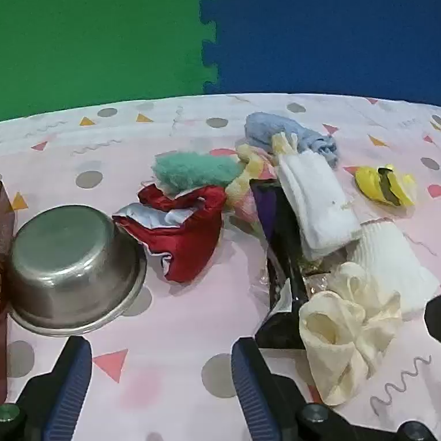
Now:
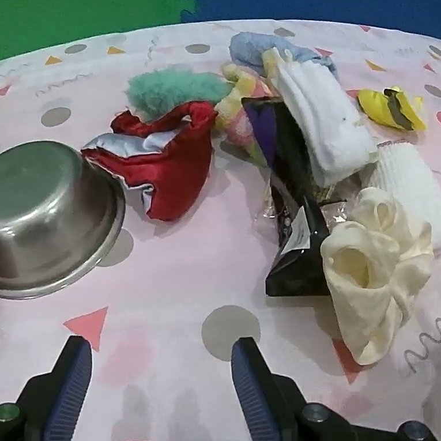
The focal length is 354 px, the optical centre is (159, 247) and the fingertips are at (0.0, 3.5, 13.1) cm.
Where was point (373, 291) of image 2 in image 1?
[337, 348]
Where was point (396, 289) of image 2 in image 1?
[363, 346]
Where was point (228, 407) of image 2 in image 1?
[223, 437]
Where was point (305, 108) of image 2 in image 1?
[298, 196]
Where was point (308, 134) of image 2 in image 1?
[300, 217]
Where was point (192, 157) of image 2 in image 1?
[204, 232]
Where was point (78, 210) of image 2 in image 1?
[108, 269]
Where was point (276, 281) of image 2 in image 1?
[265, 336]
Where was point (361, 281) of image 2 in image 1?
[330, 339]
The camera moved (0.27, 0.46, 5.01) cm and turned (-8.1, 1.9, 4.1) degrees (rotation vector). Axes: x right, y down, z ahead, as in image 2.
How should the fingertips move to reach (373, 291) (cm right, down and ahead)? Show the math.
In image 1: (337, 348)
Lens distortion: noticeable, but triangulation still works here
Corrected for the turn = (337, 348) rotated by (8.1, -1.9, -4.1) degrees = (323, 283)
Parallax in x = 323 − 373 = -50 px
Pixels from centre = 323 − 159 = 164 px
Depth = (focal length × move right − pixels from centre × move ahead) ÷ parallax = (354 × 0.27 − 164 × 5.01) ÷ (-50) = (95.58 − 821.64) ÷ (-50) = -726.06 ÷ (-50) = 14.5 cm
Right of the camera ≈ 10.1 cm
Down from the camera ≈ 2.1 cm
From the fingertips = (right, down, depth) − fingertips = (10.1, 2.1, 14.5) − (0.0, 3.5, 13.1) = (10.1, -1.4, 1.4) cm
Between the fingers? no
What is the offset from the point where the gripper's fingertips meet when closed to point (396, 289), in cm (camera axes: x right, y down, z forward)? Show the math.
In image 1: (363, 346)
Lens distortion: too large to triangulate
Depth ≈ 15.8 cm
Right of the camera ≈ 12.7 cm
Down from the camera ≈ 2.2 cm
From the fingertips = (right, down, depth) − fingertips = (12.7, 2.2, 15.8) − (0.0, 3.5, 13.1) = (12.7, -1.3, 2.7) cm
Between the fingers? no
